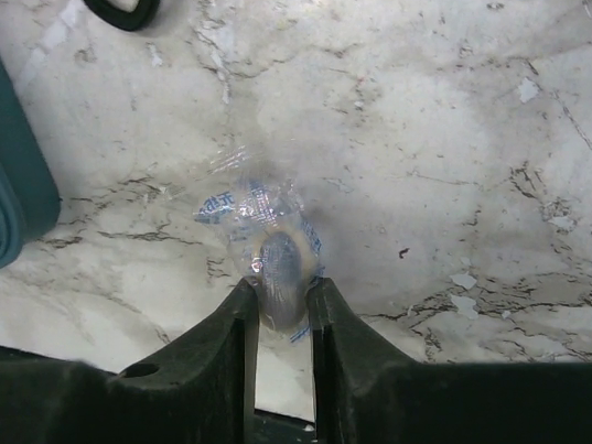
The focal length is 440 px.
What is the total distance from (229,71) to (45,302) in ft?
0.480

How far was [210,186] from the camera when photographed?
169 mm

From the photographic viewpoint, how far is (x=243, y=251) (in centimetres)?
15.3

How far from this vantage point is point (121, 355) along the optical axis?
210 mm

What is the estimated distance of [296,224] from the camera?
146 mm

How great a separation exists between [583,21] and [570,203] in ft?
0.180

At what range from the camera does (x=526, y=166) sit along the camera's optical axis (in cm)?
14.0

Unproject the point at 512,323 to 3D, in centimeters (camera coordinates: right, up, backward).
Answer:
(8.1, -3.8, -15.8)

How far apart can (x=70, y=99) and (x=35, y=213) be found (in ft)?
0.154

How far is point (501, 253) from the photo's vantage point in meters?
0.151

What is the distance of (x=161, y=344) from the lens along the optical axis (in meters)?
0.202

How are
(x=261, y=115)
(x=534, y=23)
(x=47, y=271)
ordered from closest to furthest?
(x=534, y=23), (x=261, y=115), (x=47, y=271)

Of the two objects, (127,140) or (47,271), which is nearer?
(127,140)

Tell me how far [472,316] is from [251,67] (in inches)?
4.77

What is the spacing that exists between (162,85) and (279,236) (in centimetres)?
7.1

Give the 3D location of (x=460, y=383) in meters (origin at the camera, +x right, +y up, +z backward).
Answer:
(0.013, -0.013, -0.033)

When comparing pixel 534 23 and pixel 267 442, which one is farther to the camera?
pixel 267 442

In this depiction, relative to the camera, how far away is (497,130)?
0.453 feet

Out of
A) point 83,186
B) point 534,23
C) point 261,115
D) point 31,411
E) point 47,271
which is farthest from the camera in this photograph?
point 47,271

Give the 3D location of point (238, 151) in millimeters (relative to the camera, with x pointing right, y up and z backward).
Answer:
(-21, 26, -162)

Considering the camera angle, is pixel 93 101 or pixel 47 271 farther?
pixel 47 271

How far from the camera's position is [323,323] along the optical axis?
4.12 inches

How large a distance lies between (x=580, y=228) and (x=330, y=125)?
3.59 inches
